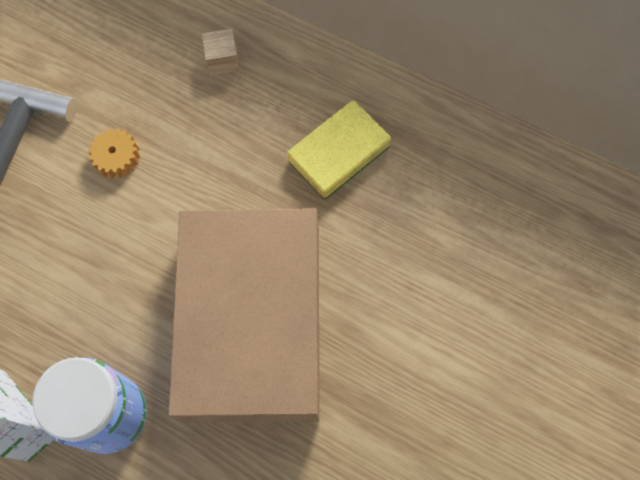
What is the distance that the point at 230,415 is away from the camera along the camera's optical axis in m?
0.780

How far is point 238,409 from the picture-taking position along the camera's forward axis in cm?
78.1

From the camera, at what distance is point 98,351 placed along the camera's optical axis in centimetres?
86.4

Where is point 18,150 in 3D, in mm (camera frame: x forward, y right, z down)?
(941, -340, -101)

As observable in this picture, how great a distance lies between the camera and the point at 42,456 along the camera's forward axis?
83.2 centimetres

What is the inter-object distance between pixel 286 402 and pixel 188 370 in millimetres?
99

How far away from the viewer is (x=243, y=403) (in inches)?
30.80

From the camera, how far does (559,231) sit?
2.914ft

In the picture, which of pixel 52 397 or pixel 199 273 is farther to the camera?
pixel 199 273

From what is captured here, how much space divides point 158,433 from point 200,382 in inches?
3.49

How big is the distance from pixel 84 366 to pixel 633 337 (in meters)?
0.539

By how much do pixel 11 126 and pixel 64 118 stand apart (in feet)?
0.188

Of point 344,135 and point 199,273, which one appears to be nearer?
point 199,273

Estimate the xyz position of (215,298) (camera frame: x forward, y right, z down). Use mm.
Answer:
(816, -102, 57)

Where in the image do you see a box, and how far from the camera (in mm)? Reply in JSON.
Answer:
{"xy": [246, 317], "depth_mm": 809}

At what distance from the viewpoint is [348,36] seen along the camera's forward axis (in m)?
1.207

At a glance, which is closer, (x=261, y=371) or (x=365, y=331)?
(x=261, y=371)

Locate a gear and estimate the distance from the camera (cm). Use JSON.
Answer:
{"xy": [114, 153], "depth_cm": 91.4}

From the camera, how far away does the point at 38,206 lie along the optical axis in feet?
3.013
